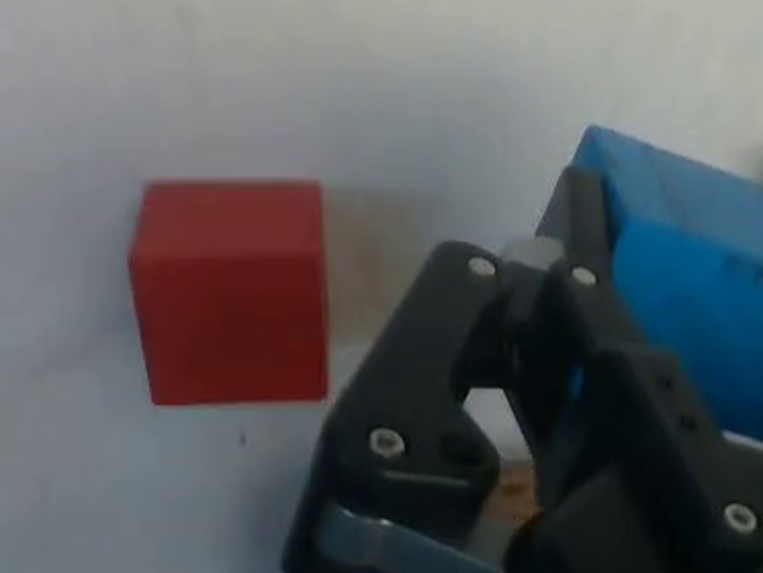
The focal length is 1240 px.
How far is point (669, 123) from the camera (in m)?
0.380
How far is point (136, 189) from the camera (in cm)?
36.8
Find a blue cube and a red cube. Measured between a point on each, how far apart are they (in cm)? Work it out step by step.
Blue cube: pixel (759, 289), depth ≈ 20.6 cm
Red cube: pixel (228, 258), depth ≈ 33.2 cm
Difference in the image plane ≈ 12.3 cm
Depth difference = 33.2 − 20.6 = 12.6 cm
Total distance = √(difference in the image plane² + depth difference²) = √(12.3² + 12.6²) = 17.6 cm
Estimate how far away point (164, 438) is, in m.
0.419
